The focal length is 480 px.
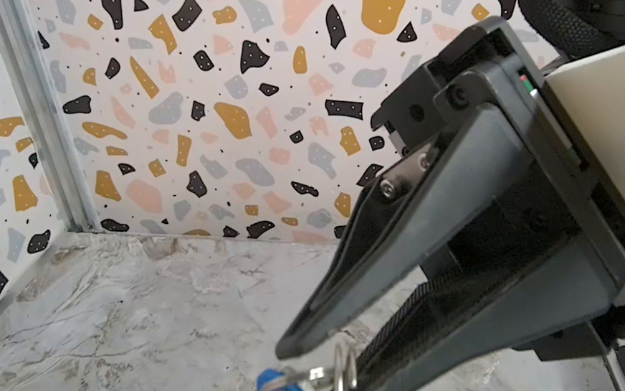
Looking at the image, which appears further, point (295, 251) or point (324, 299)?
point (295, 251)

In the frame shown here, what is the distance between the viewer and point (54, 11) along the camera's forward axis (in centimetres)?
64.4

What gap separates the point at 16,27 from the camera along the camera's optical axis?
0.64m

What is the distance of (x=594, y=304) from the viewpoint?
4.96 inches

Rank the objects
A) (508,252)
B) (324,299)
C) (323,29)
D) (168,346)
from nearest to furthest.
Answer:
(324,299), (508,252), (168,346), (323,29)

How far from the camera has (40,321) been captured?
1.996 feet

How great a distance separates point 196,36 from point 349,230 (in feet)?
1.78

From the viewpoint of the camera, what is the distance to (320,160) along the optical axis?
69.7cm

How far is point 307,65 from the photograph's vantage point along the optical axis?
2.065ft

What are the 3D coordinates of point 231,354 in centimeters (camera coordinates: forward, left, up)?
(54.7, 8.9, -16.3)

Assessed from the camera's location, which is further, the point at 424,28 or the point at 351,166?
the point at 351,166

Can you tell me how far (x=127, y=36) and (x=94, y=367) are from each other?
0.39 m

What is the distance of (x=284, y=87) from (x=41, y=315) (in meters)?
0.40

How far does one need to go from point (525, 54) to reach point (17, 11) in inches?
27.43

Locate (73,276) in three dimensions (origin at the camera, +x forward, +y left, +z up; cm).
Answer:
(66.9, 32.0, -10.0)

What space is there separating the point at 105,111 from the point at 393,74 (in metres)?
0.42

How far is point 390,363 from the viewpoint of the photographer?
126mm

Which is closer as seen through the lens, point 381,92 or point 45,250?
point 381,92

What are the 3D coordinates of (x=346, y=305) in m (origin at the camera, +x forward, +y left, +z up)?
(0.115, -0.008, -0.024)

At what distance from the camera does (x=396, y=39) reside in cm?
59.5

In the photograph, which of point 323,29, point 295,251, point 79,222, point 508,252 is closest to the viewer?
point 508,252

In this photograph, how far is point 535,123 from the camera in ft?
0.44

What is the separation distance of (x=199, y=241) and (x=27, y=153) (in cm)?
27.1
